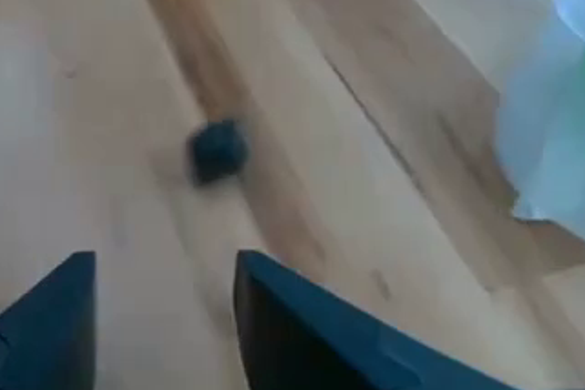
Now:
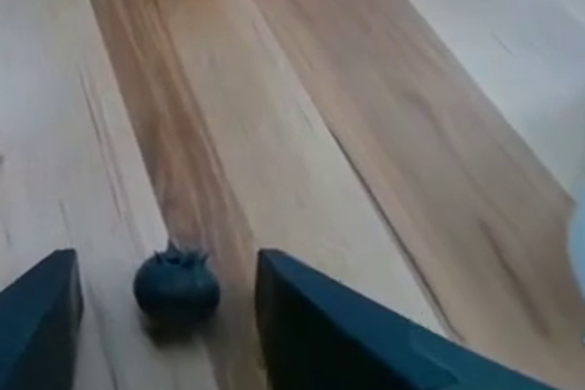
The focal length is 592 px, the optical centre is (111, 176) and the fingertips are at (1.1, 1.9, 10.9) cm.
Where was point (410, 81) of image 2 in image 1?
[383, 20]
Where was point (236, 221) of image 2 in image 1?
[258, 123]
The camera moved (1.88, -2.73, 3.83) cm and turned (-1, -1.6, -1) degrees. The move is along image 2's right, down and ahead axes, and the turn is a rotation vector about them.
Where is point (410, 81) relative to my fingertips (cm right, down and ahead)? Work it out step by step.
Match in image 1: (383, 20)
Lens distortion: small
Without the rotation = (383, 20) rotated by (1, 1.6, 1) degrees = (407, 12)
Parallax in y = 12 - 81 = -69 px
Pixels from centre = 12 - 176 = -164 px
Depth = (focal length · move down - pixels from centre · move ahead) / parallax = (592 · (-2.73) - (-164) · 3.83) / (-69) = (-1616.16 - (-628.12)) / (-69) = -988.04 / (-69) = 14.3 cm
Right of the camera = (x - centre x) · depth / focal length = (410 - 111) · 14.3 / 592 = 7.2 cm
Down from the camera = (y - centre y) · depth / focal length = (81 - 176) · 14.3 / 592 = -2.3 cm
Offset = (right, down, depth) - fingertips = (7.2, -2.3, 14.3) - (1.1, 1.9, 10.9) = (6.1, -4.2, 3.4) cm
Between the fingers? no
